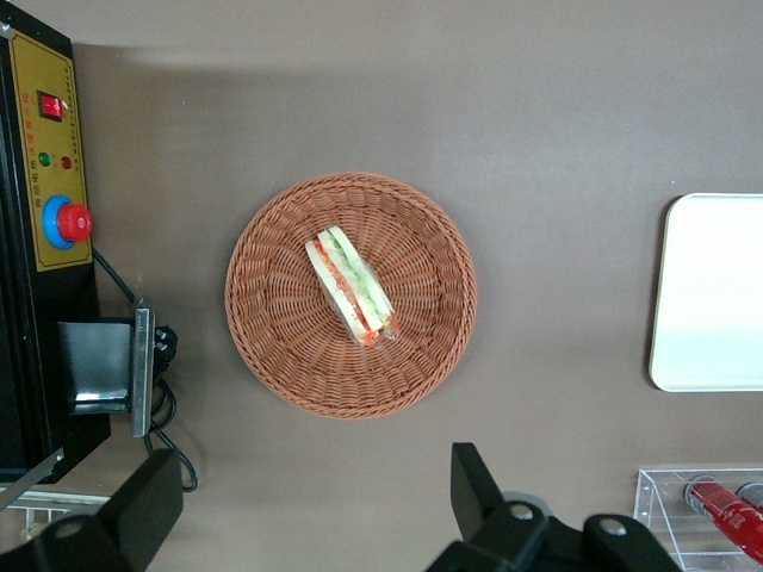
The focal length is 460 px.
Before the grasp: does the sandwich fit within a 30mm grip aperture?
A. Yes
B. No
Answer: B.
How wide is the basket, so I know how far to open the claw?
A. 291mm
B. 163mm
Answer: A.
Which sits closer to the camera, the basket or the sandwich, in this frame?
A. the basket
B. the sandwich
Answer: B.
